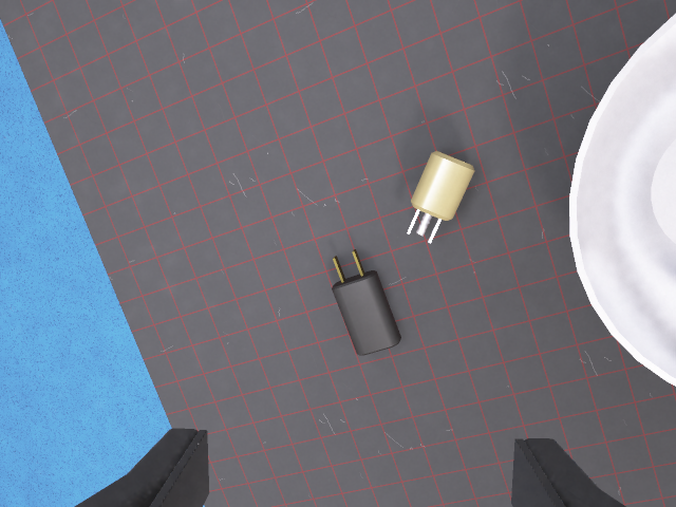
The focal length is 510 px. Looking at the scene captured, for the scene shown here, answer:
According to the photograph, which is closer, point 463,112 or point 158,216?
point 463,112

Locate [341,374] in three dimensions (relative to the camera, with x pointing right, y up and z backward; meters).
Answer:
(0.002, -0.079, -0.336)

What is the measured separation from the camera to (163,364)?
14.19 inches

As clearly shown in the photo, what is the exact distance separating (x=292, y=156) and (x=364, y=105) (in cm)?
5.4

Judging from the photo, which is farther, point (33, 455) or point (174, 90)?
point (33, 455)

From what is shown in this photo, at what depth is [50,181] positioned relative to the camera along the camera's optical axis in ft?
3.50

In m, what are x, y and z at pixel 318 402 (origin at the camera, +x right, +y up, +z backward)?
(-0.013, -0.100, -0.343)

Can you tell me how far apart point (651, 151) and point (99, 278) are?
106.8cm

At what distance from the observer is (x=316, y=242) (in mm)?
321

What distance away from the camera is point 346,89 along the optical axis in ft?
0.98

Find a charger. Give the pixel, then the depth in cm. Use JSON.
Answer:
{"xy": [439, 190], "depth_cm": 26.9}

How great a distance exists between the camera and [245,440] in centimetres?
36.0

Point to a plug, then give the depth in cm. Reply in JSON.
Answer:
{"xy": [365, 310], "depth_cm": 30.5}

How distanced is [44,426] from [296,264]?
116.6 cm

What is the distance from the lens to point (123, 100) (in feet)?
1.07

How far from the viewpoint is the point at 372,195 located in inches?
12.15

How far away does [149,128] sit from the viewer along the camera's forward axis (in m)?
0.33

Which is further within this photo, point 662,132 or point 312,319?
point 312,319

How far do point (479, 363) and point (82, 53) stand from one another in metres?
0.32
